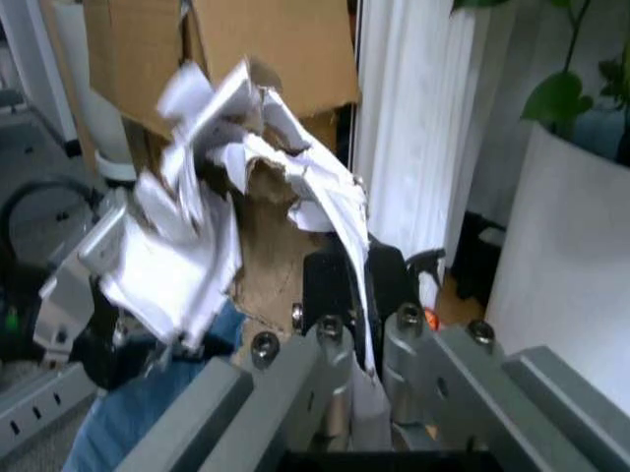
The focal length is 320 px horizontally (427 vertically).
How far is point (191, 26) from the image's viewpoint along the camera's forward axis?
19.02 inches

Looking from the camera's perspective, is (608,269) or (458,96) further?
(458,96)

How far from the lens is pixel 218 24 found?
48.5cm

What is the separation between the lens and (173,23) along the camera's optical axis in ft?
1.643

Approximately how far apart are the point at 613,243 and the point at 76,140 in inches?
65.63

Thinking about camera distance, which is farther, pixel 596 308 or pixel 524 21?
pixel 524 21

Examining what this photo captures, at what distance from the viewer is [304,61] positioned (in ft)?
1.931

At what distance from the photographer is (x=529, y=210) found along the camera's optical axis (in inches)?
20.86

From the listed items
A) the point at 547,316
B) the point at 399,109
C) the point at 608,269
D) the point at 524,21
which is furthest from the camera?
the point at 524,21

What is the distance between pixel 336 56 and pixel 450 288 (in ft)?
1.854

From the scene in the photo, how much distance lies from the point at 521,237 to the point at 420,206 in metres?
0.187

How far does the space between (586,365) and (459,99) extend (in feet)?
1.262

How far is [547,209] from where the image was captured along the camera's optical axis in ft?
1.612

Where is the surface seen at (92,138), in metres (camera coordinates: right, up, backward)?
(-0.771, 0.260, -1.103)

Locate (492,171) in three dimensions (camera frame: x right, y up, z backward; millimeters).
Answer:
(572, 153, -979)

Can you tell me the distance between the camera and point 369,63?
640 mm

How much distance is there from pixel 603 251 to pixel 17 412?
3.063 feet

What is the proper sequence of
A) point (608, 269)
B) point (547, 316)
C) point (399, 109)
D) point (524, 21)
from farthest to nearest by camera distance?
point (524, 21), point (399, 109), point (547, 316), point (608, 269)

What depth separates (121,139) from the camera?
1058mm

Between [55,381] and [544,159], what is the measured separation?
0.881 metres

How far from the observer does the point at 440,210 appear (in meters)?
0.661

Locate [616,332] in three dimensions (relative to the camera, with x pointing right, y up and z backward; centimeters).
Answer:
(43.3, -10.3, -43.6)

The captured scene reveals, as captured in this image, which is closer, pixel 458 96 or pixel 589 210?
pixel 589 210
